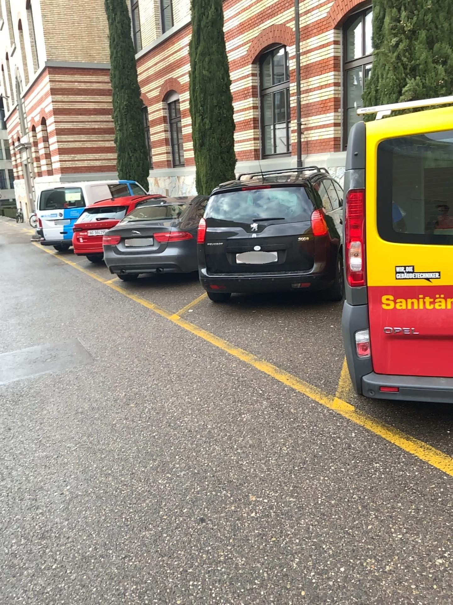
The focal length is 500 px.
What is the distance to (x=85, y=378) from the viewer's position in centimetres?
432

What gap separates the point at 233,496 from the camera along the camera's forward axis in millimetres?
2596

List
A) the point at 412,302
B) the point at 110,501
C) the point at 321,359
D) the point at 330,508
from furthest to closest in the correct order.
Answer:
the point at 321,359
the point at 412,302
the point at 110,501
the point at 330,508

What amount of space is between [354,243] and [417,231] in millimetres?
356

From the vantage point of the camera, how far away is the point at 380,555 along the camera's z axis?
2.12 m

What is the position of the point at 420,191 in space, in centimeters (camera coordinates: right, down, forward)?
(105, -56, 271)

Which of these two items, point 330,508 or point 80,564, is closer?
point 80,564

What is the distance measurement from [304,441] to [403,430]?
61 centimetres

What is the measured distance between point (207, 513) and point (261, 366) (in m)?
1.93

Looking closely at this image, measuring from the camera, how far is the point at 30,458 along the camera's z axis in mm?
3131

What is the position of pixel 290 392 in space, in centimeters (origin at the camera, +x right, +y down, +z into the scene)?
(49, 72, 378)

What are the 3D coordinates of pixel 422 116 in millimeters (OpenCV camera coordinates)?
(1100, -1004, 2805)

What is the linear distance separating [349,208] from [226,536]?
187 centimetres

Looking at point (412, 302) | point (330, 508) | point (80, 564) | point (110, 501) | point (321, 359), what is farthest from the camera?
point (321, 359)

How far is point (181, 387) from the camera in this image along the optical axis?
159 inches

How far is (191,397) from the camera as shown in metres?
3.85

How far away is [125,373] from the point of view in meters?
4.37

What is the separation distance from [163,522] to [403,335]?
1.66 metres

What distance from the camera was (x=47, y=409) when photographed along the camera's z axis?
3.81m

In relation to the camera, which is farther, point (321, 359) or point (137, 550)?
point (321, 359)

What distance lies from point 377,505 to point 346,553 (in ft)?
1.16

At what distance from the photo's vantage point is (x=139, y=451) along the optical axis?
3123 mm
